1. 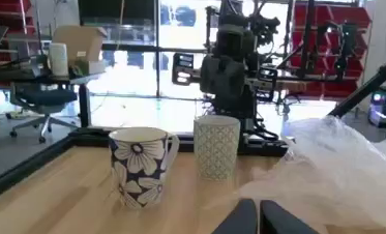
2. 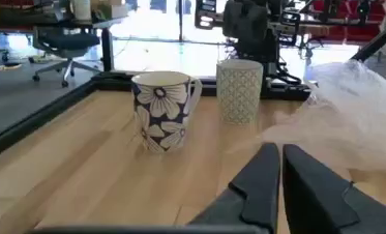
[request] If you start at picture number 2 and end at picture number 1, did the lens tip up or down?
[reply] up
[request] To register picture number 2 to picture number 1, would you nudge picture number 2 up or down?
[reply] down
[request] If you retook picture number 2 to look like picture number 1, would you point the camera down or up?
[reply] up
